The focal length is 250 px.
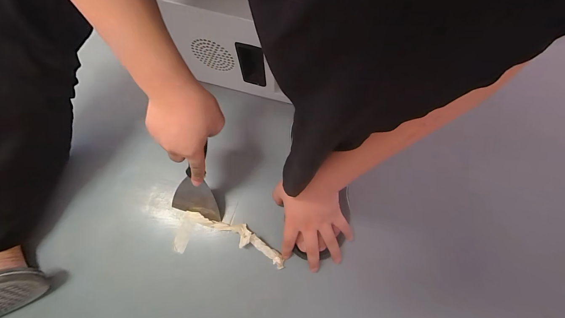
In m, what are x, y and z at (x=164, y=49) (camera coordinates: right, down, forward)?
(-0.125, -0.117, 0.263)

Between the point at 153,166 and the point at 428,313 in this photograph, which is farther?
the point at 428,313

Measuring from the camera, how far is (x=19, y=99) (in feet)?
1.103

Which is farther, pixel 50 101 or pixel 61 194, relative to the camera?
pixel 61 194

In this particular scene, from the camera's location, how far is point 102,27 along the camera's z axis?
0.760 ft

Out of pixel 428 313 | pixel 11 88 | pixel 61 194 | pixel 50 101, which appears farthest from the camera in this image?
pixel 428 313

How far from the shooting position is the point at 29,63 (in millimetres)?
326

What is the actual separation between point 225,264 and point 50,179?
340 millimetres

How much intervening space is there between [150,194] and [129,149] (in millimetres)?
94

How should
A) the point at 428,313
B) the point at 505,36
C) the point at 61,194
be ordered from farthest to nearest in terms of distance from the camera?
the point at 428,313 → the point at 61,194 → the point at 505,36

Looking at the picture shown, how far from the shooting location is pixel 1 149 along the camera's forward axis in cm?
34.8

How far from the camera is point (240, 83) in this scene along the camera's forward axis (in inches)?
19.57

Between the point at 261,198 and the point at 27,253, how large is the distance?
0.404 m

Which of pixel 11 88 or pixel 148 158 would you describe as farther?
pixel 148 158

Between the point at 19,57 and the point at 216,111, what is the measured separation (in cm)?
26.2

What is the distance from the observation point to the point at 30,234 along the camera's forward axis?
0.420 meters

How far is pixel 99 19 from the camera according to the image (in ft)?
0.747

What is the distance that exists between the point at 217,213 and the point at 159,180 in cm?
12.8

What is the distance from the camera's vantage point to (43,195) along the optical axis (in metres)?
0.415

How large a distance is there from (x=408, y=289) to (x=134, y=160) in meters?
0.774

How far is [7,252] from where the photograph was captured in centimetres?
39.4

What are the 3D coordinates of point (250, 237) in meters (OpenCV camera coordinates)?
(-0.054, 0.132, 0.418)

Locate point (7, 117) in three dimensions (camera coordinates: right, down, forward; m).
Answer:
(-0.375, -0.056, 0.337)
